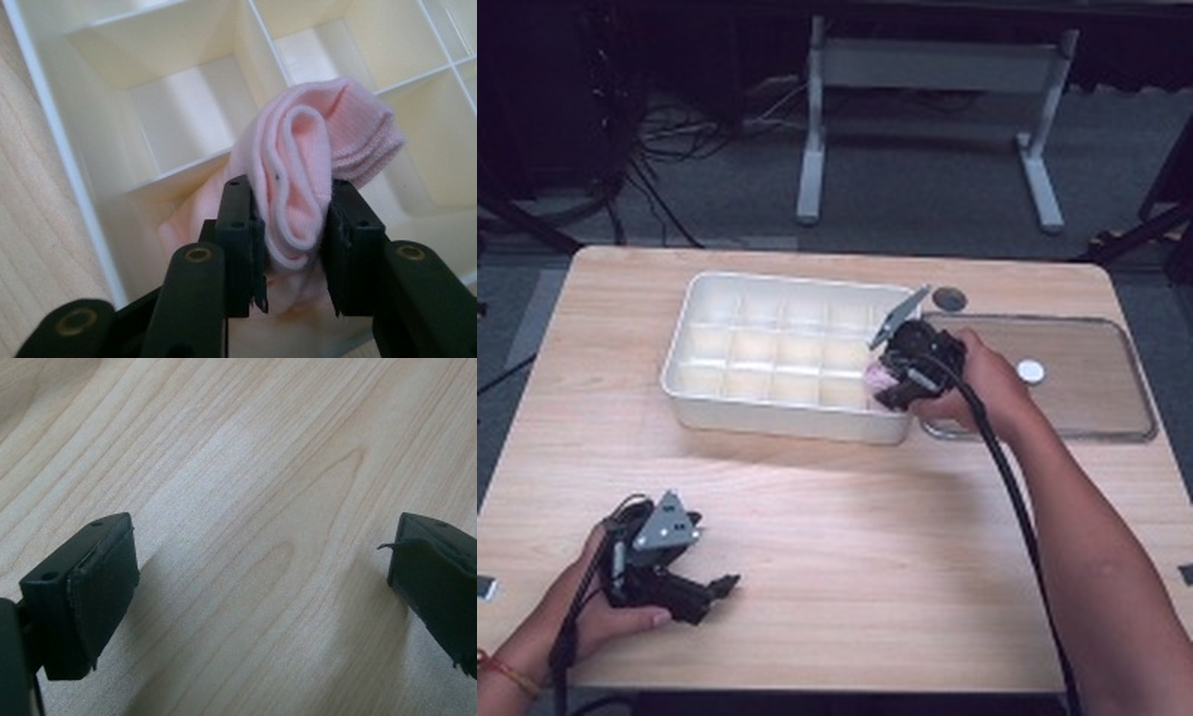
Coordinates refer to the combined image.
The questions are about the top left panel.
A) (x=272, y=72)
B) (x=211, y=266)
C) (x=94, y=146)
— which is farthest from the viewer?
(x=272, y=72)

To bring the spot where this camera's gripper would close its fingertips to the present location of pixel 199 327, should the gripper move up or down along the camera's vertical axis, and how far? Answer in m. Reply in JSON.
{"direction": "down", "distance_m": 0.016}

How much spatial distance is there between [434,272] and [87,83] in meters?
0.12

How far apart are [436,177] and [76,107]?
15.1 cm

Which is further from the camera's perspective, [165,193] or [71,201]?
[71,201]

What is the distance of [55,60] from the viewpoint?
3.57 inches

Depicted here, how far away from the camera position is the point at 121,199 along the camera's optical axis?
0.339 ft

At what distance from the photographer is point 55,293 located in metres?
0.14

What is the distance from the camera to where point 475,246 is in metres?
0.09

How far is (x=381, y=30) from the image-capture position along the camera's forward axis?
145 mm

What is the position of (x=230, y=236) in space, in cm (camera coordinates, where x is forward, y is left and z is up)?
(7.0, 0.2, -1.2)

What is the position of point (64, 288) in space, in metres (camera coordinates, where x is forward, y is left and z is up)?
(0.145, 0.075, -0.048)

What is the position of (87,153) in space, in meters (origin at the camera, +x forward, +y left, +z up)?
(0.085, 0.039, 0.007)

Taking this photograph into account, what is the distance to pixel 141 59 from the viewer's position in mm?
136

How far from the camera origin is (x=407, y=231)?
0.502 feet

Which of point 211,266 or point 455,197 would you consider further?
point 455,197

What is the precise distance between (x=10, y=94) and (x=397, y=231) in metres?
0.19

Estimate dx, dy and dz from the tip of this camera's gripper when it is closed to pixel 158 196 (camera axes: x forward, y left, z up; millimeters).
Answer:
(13, 46, 0)

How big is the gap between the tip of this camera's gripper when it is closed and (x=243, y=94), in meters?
0.07

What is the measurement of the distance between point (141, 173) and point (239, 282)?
0.09 m

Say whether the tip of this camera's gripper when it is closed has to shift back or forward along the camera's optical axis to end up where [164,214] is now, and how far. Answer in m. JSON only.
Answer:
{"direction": "forward", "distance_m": 0.029}

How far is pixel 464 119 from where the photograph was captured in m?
0.12

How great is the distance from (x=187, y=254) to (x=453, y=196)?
0.13 m

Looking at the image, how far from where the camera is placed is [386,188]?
157mm

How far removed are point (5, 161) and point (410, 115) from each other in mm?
187

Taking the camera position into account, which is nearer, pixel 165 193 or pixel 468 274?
pixel 468 274

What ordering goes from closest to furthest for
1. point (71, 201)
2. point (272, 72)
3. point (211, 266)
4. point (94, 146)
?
point (211, 266) < point (94, 146) < point (272, 72) < point (71, 201)
